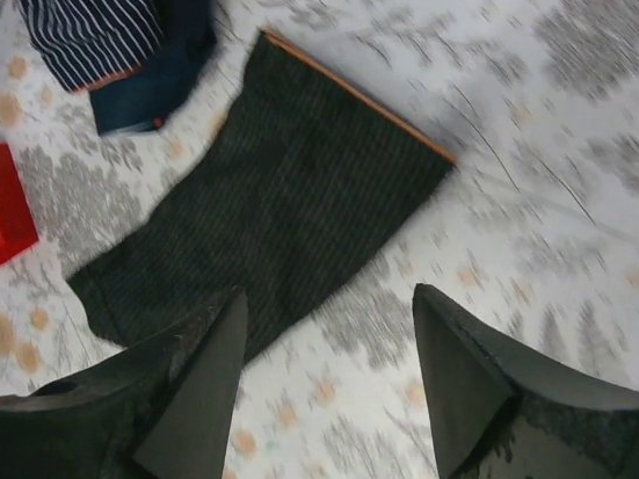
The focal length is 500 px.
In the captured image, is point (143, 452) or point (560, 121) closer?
point (143, 452)

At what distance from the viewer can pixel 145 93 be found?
340mm

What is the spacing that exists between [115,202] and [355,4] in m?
0.237

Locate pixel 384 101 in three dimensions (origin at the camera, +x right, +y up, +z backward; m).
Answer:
(0.040, 0.086, -0.310)

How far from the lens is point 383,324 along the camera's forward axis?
317mm

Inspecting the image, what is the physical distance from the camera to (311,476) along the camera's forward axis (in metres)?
0.342

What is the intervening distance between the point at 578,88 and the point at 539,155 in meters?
0.040

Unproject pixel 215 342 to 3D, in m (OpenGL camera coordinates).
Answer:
(-0.023, -0.023, -0.110)

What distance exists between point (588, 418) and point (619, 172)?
0.844 ft

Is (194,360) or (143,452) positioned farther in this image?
(194,360)

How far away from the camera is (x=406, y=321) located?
0.311m

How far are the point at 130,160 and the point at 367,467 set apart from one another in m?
0.284

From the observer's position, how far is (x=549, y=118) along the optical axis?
0.273 meters

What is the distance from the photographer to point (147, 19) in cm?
32.8

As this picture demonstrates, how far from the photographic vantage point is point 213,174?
344 millimetres

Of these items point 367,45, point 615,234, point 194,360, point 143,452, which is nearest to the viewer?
point 143,452

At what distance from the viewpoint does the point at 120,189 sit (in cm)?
39.9

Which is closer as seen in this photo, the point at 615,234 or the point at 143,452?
the point at 143,452

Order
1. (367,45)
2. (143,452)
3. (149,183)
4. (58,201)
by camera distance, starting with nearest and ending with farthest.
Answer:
(143,452), (367,45), (149,183), (58,201)

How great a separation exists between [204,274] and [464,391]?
0.268 metres

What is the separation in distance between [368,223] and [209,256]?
11.3 cm

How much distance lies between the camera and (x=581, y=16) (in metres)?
0.265

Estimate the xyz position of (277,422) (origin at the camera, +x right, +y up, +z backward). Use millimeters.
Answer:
(-29, -128, -351)
